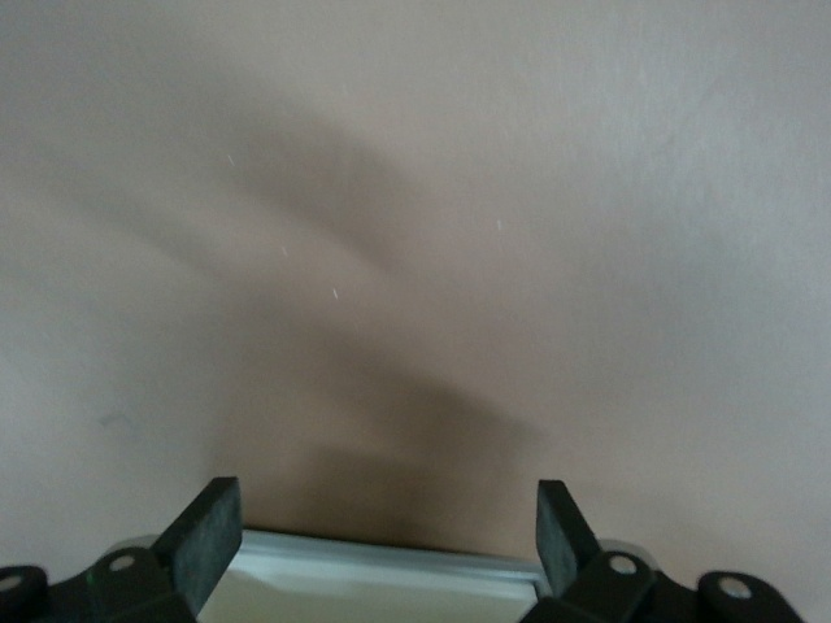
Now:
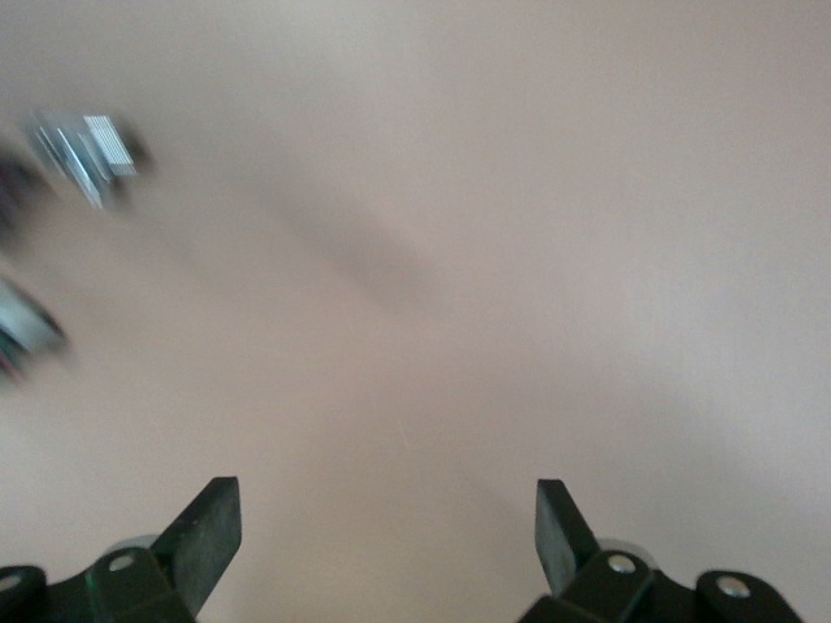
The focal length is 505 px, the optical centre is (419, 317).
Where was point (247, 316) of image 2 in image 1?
[74, 151]
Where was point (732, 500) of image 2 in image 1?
[723, 300]
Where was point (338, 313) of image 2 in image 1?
[197, 129]
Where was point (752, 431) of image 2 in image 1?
[754, 215]
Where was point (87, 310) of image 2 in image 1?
out of view
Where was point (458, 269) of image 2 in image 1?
[351, 34]
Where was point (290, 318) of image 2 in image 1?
[134, 146]
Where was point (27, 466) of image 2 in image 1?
out of view
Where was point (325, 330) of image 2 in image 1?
[187, 156]
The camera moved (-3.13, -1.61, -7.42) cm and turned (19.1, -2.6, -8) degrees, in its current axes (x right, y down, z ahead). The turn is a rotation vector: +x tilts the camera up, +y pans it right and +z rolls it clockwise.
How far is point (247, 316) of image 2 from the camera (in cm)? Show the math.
Same point in image 1: (74, 151)
Lens distortion: small
With the camera's turn undone = (74, 151) rotated by (-19.1, 2.6, 8) degrees = (139, 286)
Shift in x = 139 - 247 = -108 px
Pixels from centre = 139 - 419 = -280 px
Depth = (focal length * move right - pixels from centre * move ahead) / shift = (505 * (-3.13) - (-280) * (-7.42)) / (-108) = (-1580.65 - 2077.6) / (-108) = -3658.25 / (-108) = 33.9 cm
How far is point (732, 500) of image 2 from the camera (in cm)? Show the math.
Same point in image 1: (723, 300)
Lens distortion: small
With the camera's turn undone = (723, 300) rotated by (-19.1, 2.6, 8) degrees = (762, 524)
Shift in x = 762 - 732 = 30 px
Pixels from centre = 762 - 419 = 343 px
Depth = (focal length * move right - pixels from centre * move ahead) / shift = (505 * (-3.13) - 343 * (-7.42)) / 30 = (-1580.65 - (-2545.06)) / 30 = 964.41 / 30 = 32.1 cm
